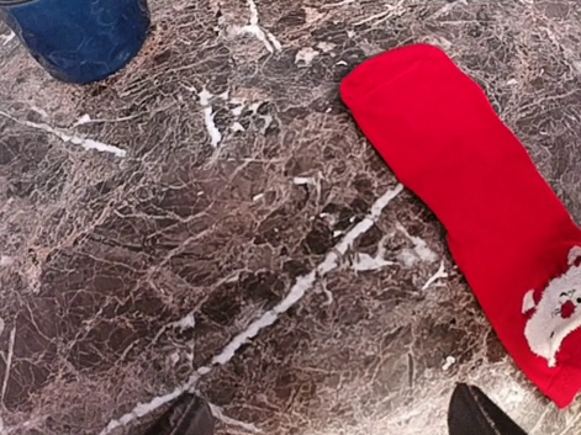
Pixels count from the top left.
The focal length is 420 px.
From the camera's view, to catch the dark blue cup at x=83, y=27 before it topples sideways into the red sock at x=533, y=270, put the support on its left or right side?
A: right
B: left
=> A
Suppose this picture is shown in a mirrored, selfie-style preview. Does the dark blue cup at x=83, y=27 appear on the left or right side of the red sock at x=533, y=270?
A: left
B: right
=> B
